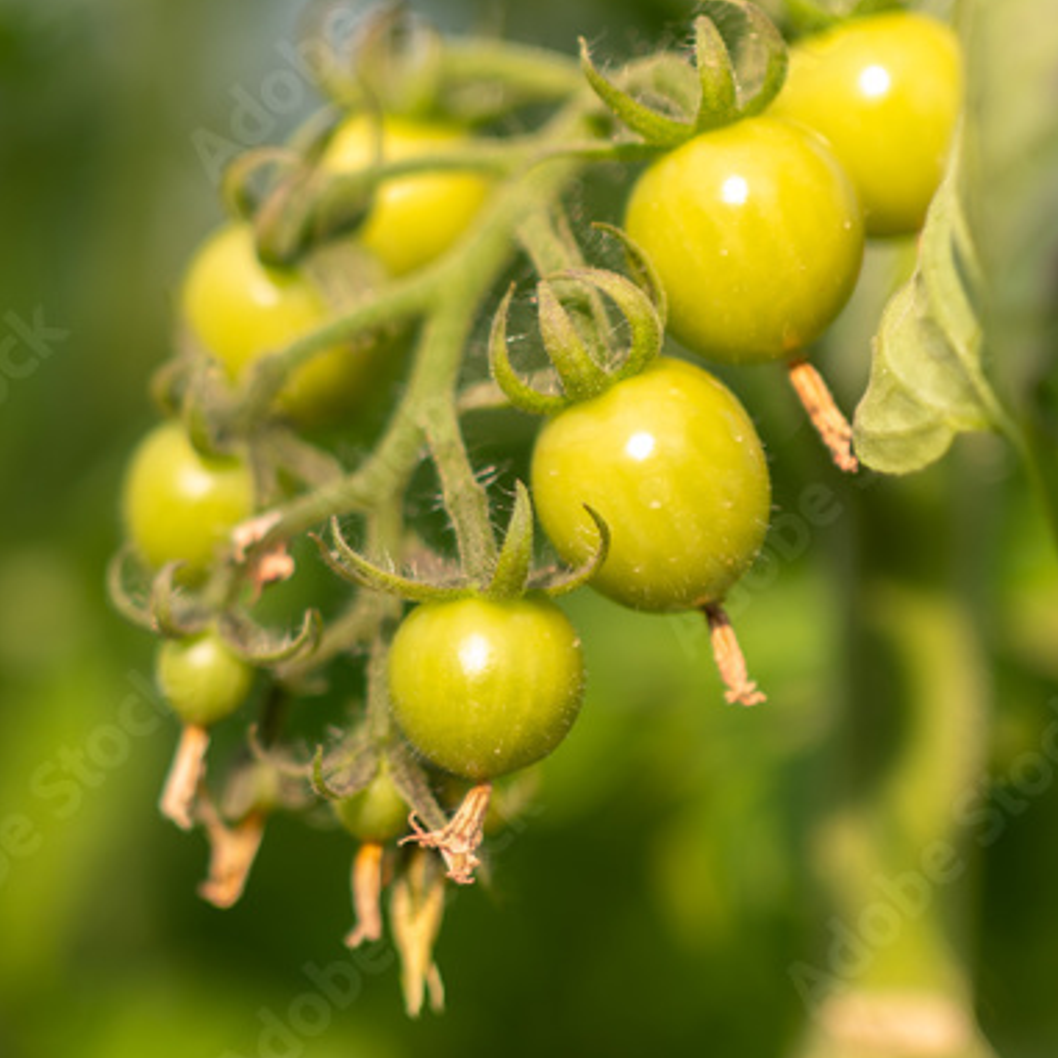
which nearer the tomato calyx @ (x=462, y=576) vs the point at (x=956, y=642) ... The tomato calyx @ (x=462, y=576)
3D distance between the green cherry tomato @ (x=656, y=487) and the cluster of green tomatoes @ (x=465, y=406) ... 0.03 m
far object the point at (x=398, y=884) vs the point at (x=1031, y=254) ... The point at (x=398, y=884)
